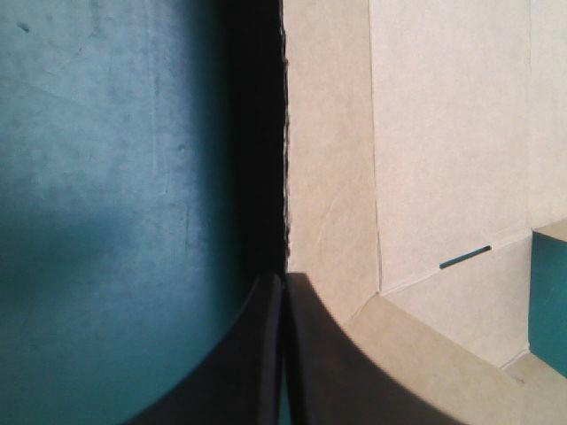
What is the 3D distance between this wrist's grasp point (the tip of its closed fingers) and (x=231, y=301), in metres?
0.097

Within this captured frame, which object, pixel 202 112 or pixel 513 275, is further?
pixel 513 275

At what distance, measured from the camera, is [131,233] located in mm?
181

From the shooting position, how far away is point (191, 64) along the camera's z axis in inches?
7.43

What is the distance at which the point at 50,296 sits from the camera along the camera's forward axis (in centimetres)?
16.5

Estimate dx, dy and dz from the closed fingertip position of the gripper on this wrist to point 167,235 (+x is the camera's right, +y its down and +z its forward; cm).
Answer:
(-5.0, -1.2, 7.0)

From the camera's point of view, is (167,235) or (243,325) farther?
(167,235)

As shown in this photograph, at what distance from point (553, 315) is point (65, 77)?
414mm

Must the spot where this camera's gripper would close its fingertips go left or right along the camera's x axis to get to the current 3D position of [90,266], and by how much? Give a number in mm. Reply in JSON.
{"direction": "left", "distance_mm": 76}

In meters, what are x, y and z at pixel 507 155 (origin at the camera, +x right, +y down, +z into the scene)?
(0.174, -0.027, 0.339)

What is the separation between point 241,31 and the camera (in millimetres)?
201

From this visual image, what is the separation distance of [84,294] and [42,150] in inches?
2.26

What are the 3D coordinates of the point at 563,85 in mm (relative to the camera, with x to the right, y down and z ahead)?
(242, -90, 380)

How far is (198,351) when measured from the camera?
0.203 m

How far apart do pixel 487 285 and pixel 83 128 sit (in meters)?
0.307

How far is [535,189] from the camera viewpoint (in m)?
0.369

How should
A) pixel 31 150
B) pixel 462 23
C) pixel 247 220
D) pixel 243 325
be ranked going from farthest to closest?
pixel 462 23 > pixel 247 220 > pixel 31 150 > pixel 243 325

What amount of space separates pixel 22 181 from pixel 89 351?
72 mm

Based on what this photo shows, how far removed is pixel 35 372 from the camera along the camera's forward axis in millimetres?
165

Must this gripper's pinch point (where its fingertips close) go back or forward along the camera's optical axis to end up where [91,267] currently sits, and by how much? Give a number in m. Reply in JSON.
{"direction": "forward", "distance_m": 0.053}

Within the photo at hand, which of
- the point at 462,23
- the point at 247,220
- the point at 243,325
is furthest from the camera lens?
the point at 462,23

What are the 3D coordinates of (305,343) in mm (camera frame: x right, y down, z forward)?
(5, 29, 82)

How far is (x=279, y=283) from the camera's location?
10.8cm

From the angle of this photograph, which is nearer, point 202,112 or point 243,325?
point 243,325

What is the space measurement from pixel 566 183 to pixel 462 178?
0.159 metres

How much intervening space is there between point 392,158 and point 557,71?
0.212 metres

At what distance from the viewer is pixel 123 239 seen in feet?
0.587
